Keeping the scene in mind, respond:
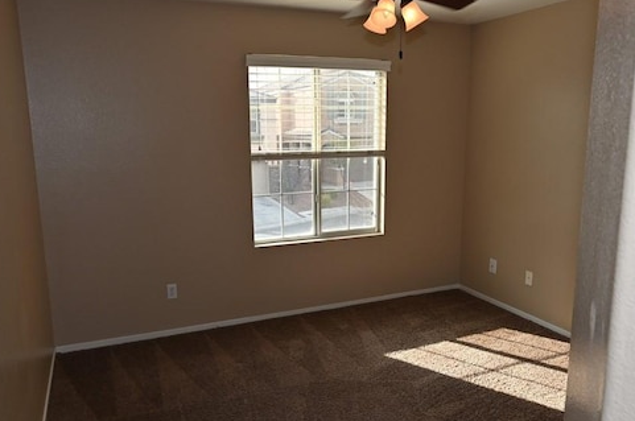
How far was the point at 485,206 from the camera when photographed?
4624mm

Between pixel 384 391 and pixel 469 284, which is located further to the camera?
pixel 469 284

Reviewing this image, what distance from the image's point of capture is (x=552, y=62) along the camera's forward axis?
150 inches

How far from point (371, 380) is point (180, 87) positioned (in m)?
2.46

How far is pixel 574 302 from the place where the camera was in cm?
71

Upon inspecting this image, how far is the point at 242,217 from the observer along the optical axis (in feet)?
13.1

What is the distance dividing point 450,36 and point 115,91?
2.89m

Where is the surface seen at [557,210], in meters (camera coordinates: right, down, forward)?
(1.86, 0.00, 3.87)

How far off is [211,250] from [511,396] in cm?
237

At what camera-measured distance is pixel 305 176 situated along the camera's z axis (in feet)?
14.0

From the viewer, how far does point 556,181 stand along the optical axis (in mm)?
3860

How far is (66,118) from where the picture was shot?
3.43 metres

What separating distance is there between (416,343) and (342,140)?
179 cm

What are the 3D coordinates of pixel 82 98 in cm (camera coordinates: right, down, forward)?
(-161, -77, 345)

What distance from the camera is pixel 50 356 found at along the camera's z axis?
336 cm

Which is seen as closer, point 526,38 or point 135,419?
point 135,419

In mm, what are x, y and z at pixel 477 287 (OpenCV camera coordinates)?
(1533, 737, 4786)

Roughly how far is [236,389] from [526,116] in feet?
10.0

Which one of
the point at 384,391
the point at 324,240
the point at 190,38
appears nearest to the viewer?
the point at 384,391

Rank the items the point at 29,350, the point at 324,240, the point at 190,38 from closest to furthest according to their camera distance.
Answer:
1. the point at 29,350
2. the point at 190,38
3. the point at 324,240

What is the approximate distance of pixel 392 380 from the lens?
3.21m

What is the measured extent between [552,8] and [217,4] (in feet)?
8.17
